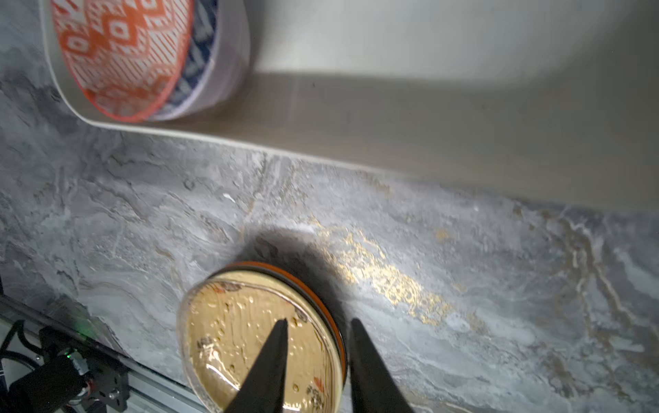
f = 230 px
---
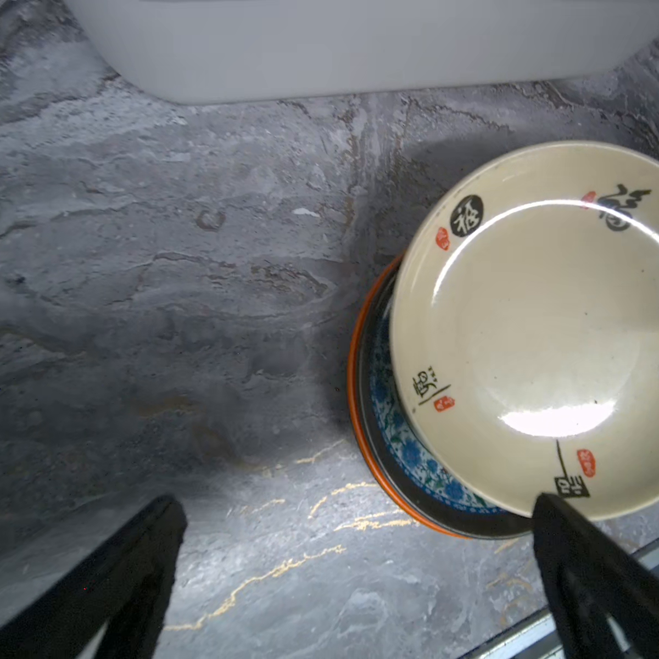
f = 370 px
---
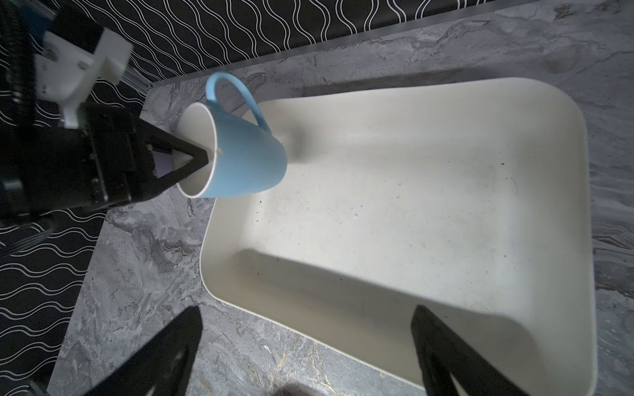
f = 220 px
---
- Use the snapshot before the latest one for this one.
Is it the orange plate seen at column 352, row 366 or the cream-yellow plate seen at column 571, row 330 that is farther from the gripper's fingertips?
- The cream-yellow plate
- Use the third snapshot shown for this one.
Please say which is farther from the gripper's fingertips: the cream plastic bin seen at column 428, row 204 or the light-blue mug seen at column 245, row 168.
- The cream plastic bin
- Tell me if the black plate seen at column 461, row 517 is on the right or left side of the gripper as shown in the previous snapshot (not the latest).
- Right
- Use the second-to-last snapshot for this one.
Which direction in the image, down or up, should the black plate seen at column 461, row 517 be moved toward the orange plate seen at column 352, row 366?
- Up
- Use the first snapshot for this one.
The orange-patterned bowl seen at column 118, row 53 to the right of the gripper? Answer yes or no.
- No
